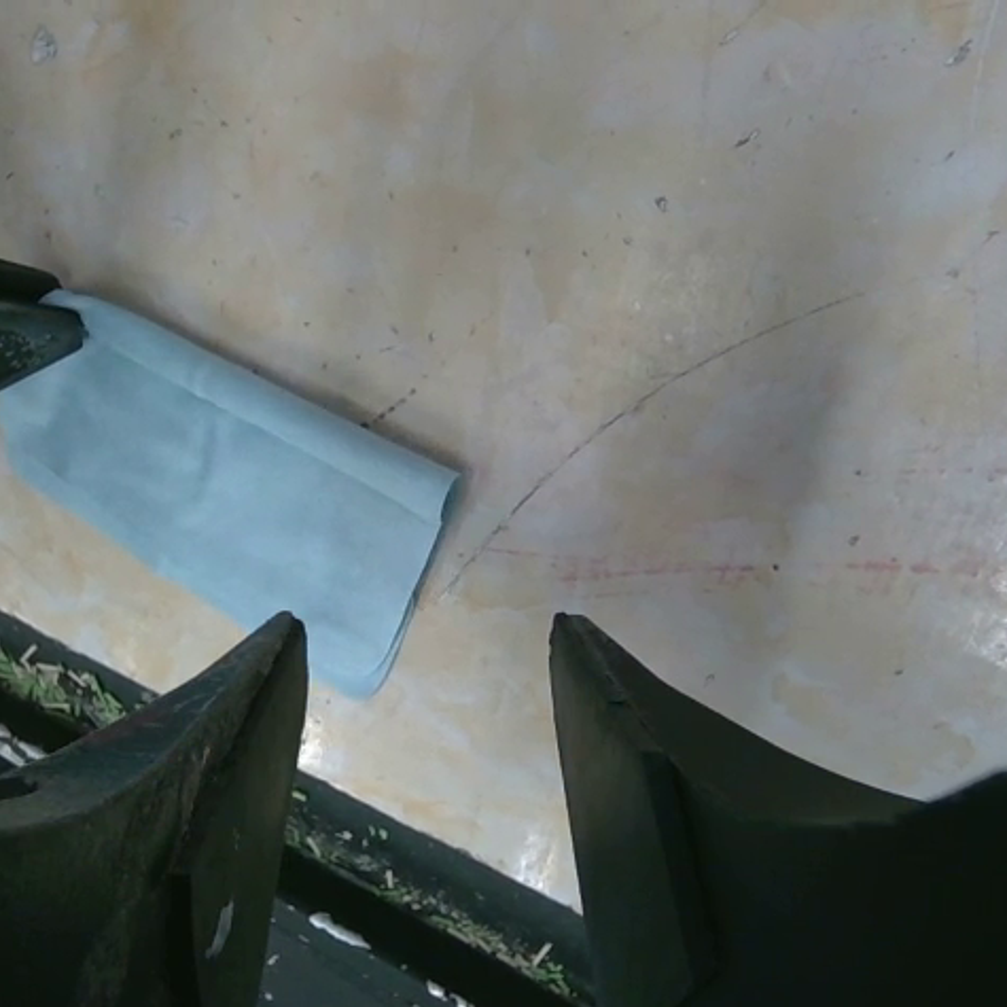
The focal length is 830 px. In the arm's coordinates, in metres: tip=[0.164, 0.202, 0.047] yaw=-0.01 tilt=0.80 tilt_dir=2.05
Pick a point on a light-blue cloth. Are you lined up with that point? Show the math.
Light-blue cloth: at (244, 492)
Spot straight below the gripper: (512, 577)
Error right in the image ≈ -0.072 m
Error up in the image ≈ 0.014 m
Image right, in the arm's axes = (cos(yaw), sin(yaw)) = (cos(-0.01), sin(-0.01)) = (1.000, -0.010)
Image up, in the arm's axes = (-sin(yaw), cos(yaw)) = (0.010, 1.000)
Move = error right × image right + error up × image up = -0.072 × (1.000, -0.010) + 0.014 × (0.010, 1.000) = (-0.072, 0.015) m
New position = tip + move = (0.164, 0.202) + (-0.072, 0.015) = (0.092, 0.217) m
Length of the move = √((-0.072)² + 0.015²) = 0.074 m
Lined up (within 0.02 m)? 0.074 ≥ 0.02, so no
